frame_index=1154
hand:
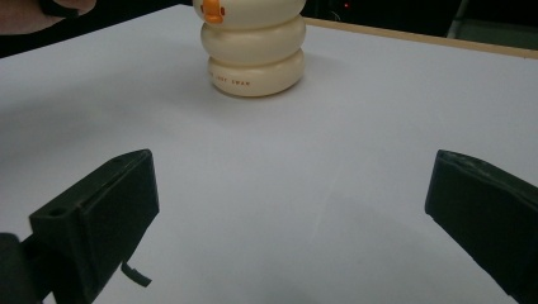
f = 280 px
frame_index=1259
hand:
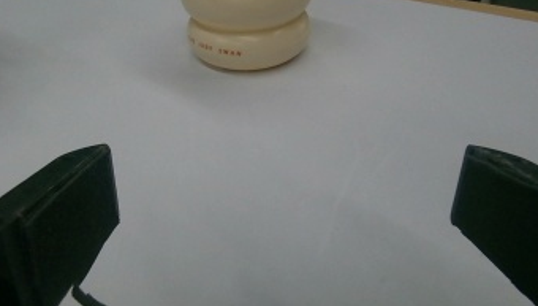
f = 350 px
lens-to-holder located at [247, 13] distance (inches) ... 9
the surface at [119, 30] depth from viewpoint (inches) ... 13
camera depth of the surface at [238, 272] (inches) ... 6
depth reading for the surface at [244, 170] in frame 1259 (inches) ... 8
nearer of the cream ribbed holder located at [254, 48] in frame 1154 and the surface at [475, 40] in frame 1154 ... cream ribbed holder located at [254, 48] in frame 1154
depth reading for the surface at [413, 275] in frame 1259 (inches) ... 6
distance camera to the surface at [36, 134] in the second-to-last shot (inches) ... 10
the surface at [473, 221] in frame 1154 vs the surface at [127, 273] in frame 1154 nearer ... surface at [473, 221] in frame 1154
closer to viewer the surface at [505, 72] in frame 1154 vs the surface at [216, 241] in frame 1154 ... surface at [216, 241] in frame 1154
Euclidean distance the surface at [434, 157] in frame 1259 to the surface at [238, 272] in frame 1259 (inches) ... 5
